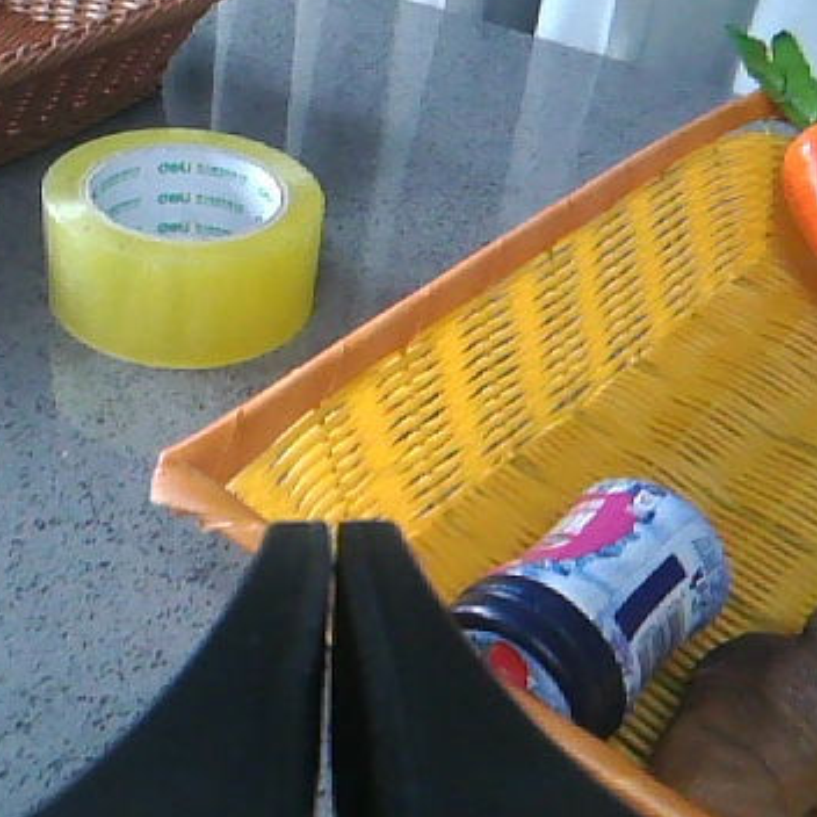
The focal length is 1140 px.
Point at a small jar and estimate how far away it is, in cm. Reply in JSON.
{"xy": [574, 620], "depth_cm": 27.3}
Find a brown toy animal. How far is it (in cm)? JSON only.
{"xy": [774, 741], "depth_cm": 27.7}
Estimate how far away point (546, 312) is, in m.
0.402
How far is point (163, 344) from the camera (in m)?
0.436
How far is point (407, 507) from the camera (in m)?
0.353
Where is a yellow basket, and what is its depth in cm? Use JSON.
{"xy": [651, 330], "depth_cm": 45.9}
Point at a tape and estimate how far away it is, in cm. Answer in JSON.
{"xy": [170, 247], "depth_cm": 42.0}
